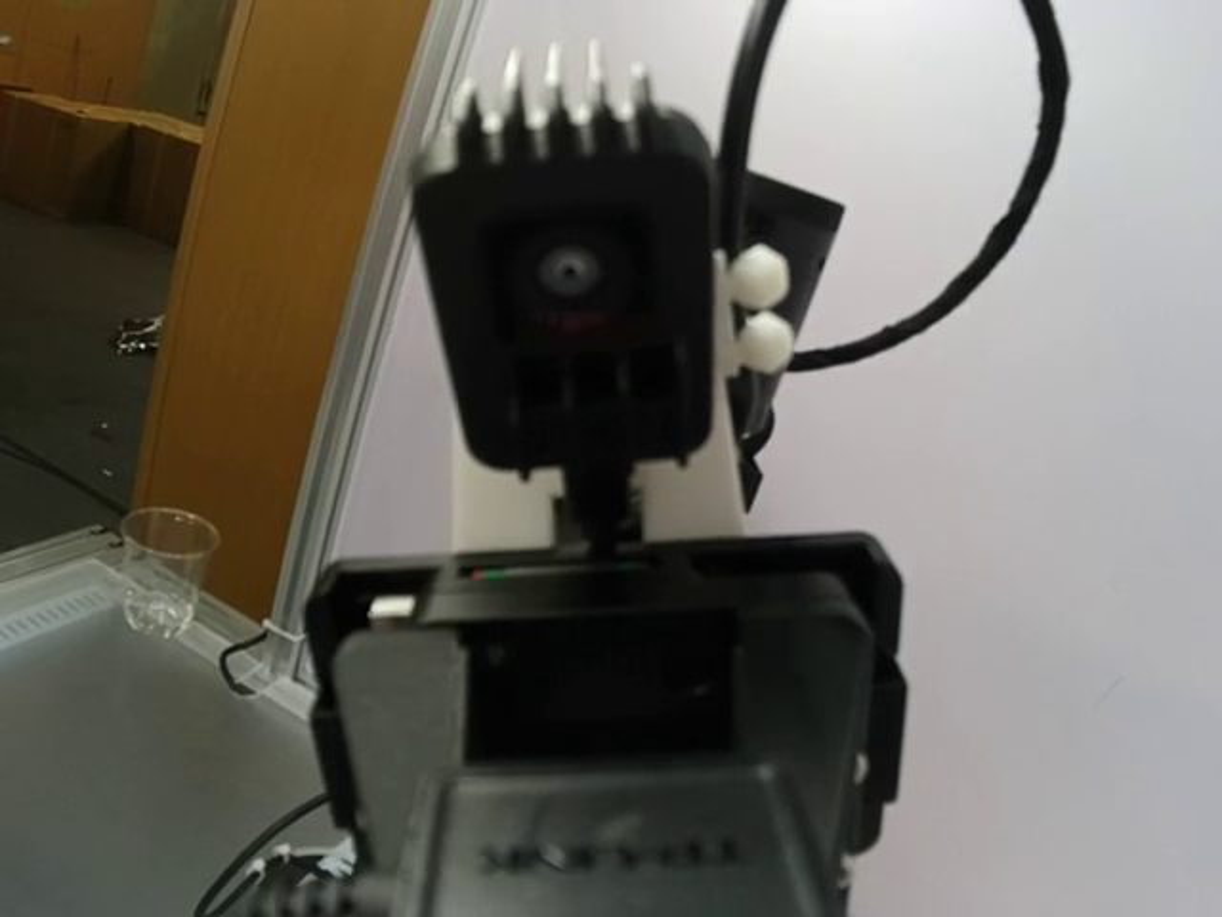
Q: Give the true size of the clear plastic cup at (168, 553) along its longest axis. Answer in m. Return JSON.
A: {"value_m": 0.118}
